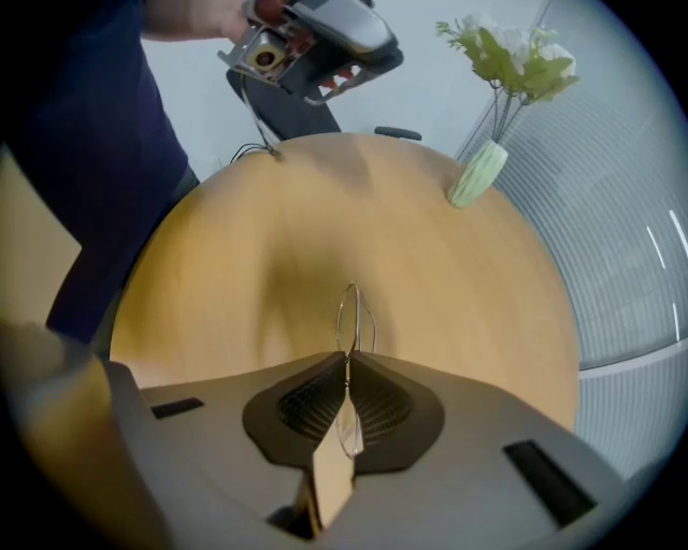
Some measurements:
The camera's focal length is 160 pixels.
How much farther from the viewer is the point at (x=353, y=153) than the point at (x=376, y=245)? Roughly is fine. -> Seen from the camera, the point at (x=353, y=153) lies further off than the point at (x=376, y=245) by about 9 cm.
The point at (x=269, y=322) or the point at (x=470, y=164): which one is nearer the camera? -> In the depth comparison of the point at (x=269, y=322) and the point at (x=470, y=164), the closer one is the point at (x=269, y=322).
Which is further off, the point at (x=223, y=342) or the point at (x=466, y=281)? -> From the camera's viewpoint, the farther of the point at (x=223, y=342) and the point at (x=466, y=281) is the point at (x=466, y=281).
What is the depth value of the point at (x=218, y=308)? Roughly is fine. -> The distance from the camera to the point at (x=218, y=308) is 13 cm.
Say how far the point at (x=218, y=308) is from the point at (x=353, y=153). Roughly is fine. -> The point at (x=218, y=308) and the point at (x=353, y=153) sit about 33 cm from each other.
What's the straight distance from the point at (x=223, y=342) over to the point at (x=376, y=245)? Roughly is fine. -> The direct distance between the point at (x=223, y=342) and the point at (x=376, y=245) works out to 19 cm.
